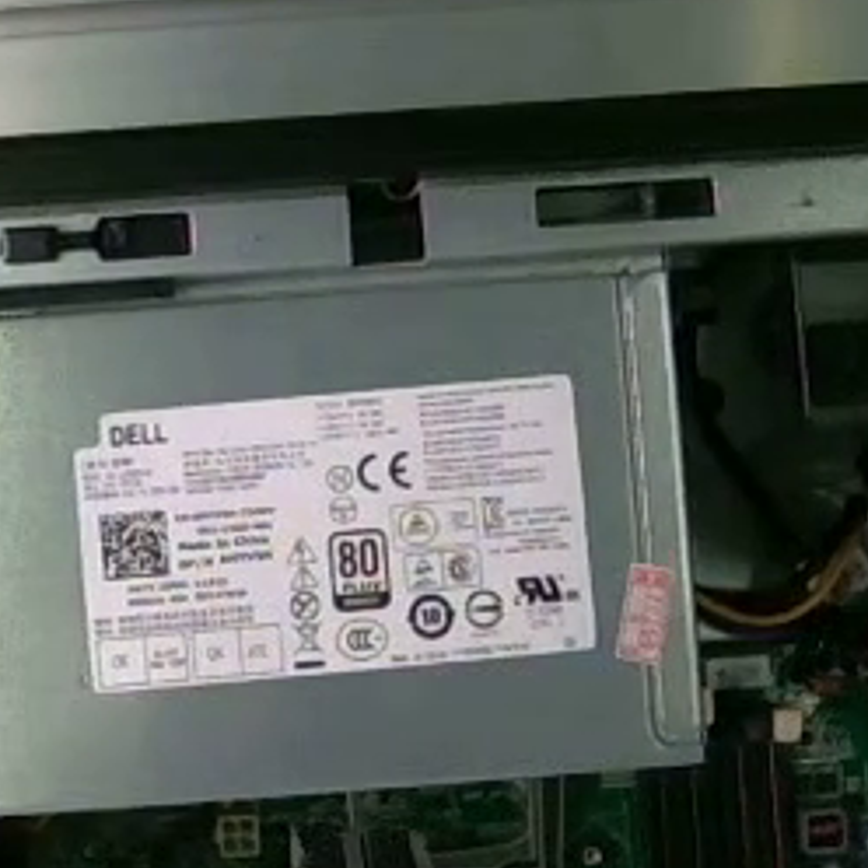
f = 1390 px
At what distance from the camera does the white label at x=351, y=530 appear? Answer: 21.3 cm.
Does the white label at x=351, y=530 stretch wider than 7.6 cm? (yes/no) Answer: No.
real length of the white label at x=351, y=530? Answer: 7.7 cm.
